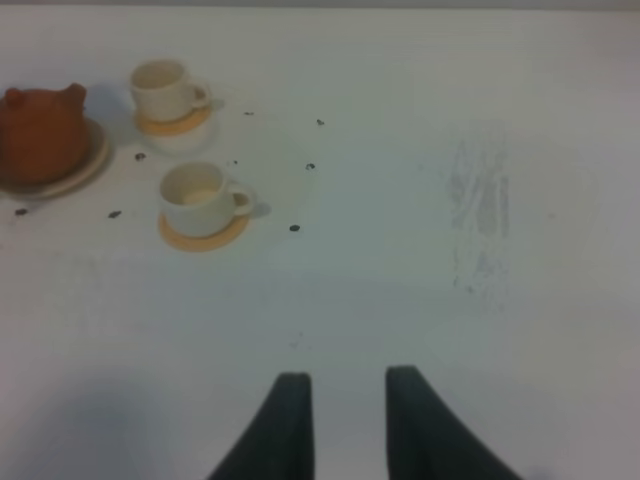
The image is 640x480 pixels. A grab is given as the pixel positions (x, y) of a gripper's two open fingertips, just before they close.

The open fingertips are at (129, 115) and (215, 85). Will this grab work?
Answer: Yes

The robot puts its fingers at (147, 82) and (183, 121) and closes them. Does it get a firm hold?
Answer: Yes

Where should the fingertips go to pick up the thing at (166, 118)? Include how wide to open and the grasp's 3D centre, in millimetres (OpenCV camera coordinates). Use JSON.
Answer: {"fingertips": [[129, 115], [207, 81]], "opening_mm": 82, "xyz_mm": [-146, -137, 583]}

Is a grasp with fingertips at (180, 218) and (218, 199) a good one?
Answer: No

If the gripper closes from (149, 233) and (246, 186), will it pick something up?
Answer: Yes

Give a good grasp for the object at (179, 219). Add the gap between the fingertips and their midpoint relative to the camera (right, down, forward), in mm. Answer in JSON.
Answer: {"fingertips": [[147, 231], [251, 186]], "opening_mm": 90, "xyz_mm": [-96, -26, 483]}

